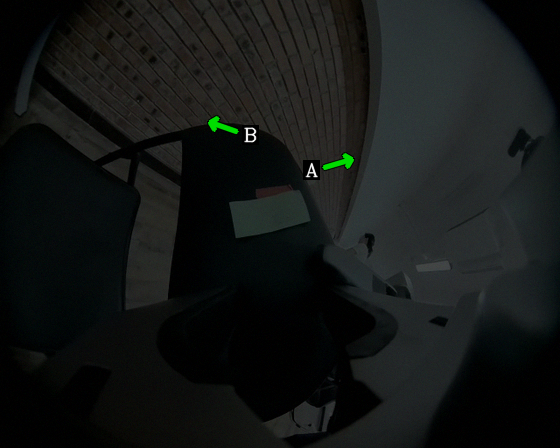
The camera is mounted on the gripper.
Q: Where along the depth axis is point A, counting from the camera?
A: approximately 1035 mm
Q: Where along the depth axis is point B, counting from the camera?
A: approximately 529 mm
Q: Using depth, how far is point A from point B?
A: approximately 1115 mm
